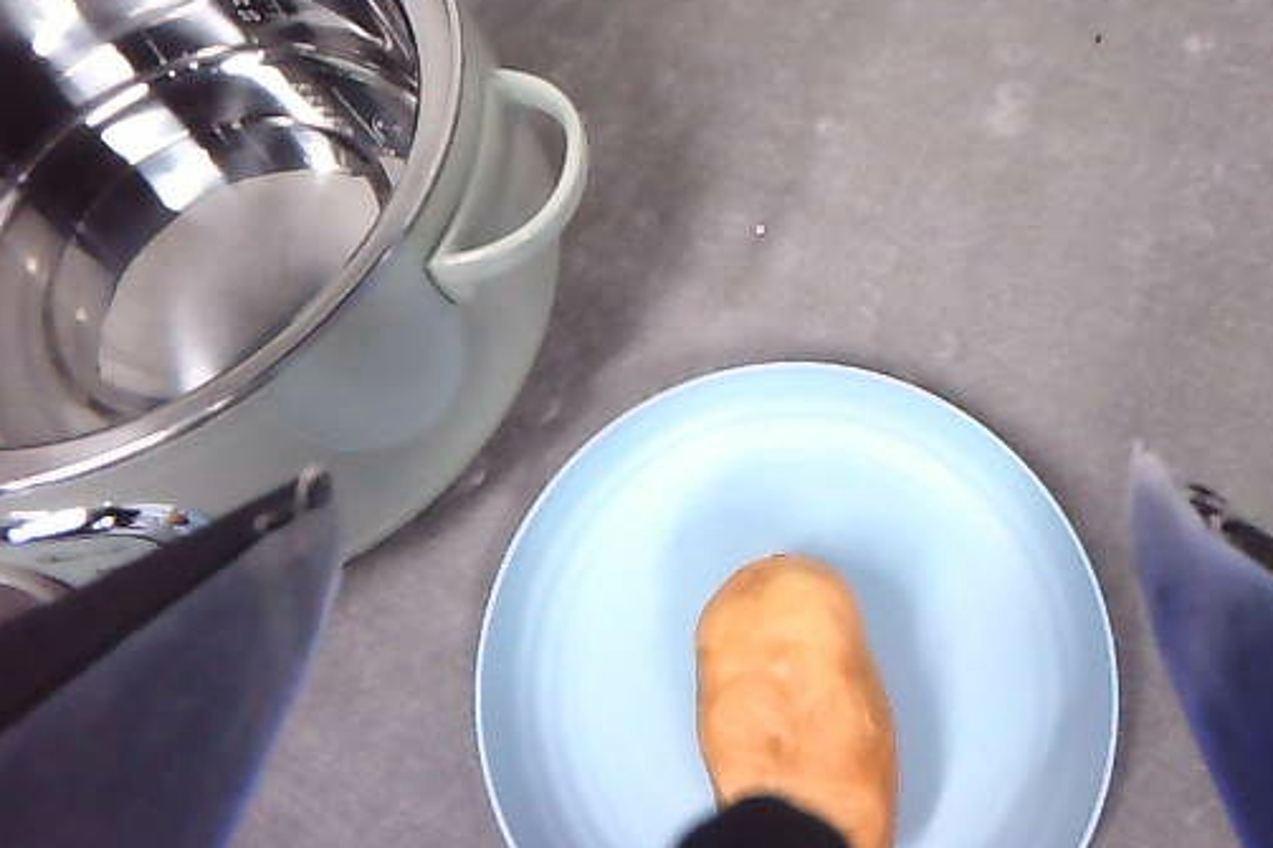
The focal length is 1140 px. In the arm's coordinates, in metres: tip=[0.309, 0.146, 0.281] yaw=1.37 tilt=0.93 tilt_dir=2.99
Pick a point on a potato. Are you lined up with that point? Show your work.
Potato: pixel (793, 704)
Spot straight below the gripper: (789, 791)
Error right in the image ~ 0.002 m
Error up in the image ~ 0.021 m
Image right, in the arm's axes = (cos(yaw), sin(yaw)) = (cos(1.37), sin(1.37)) = (0.199, 0.980)
Image up, in the arm's axes = (-sin(yaw), cos(yaw)) = (-0.980, 0.199)
Move = error right * image right + error up * image up = 0.002 * (0.199, 0.980) + 0.021 * (-0.980, 0.199) = (-0.020, 0.006) m
Target = tip + move = (0.309, 0.146) + (-0.020, 0.006) = (0.289, 0.152) m
Distance to move = sqrt((-0.020)**2 + 0.006**2) = 0.021 m
Lined up (within 0.02 m)? 0.021 >= 0.02, so no
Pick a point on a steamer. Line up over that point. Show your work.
Steamer: pixel (170, 163)
Spot straight below the gripper: (789, 791)
Error right in the image ~ -0.244 m
Error up in the image ~ 0.235 m
Image right, in the arm's axes = (cos(yaw), sin(yaw)) = (cos(1.37), sin(1.37)) = (0.199, 0.980)
Image up, in the arm's axes = (-sin(yaw), cos(yaw)) = (-0.980, 0.199)
Move = error right * image right + error up * image up = -0.244 * (0.199, 0.980) + 0.235 * (-0.980, 0.199) = (-0.279, -0.192) m
Target = tip + move = (0.309, 0.146) + (-0.279, -0.192) = (0.030, -0.046) m
Distance to move = sqrt((-0.279)**2 + (-0.192)**2) = 0.339 m
Already lined up (within 0.02 m)? 0.339 >= 0.02, so no
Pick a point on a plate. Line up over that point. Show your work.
Plate: pixel (978, 542)
Spot straight below the gripper: (789, 791)
Error right in the image ~ 0.065 m
Error up in the image ~ 0.082 m
Image right, in the arm's axes = (cos(yaw), sin(yaw)) = (cos(1.37), sin(1.37)) = (0.199, 0.980)
Image up, in the arm's axes = (-sin(yaw), cos(yaw)) = (-0.980, 0.199)
Move = error right * image right + error up * image up = 0.065 * (0.199, 0.980) + 0.082 * (-0.980, 0.199) = (-0.067, 0.080) m
Target = tip + move = (0.309, 0.146) + (-0.067, 0.080) = (0.242, 0.226) m
Distance to move = sqrt((-0.067)**2 + 0.080**2) = 0.104 m
Already lined up (within 0.02 m)? 0.104 >= 0.02, so no
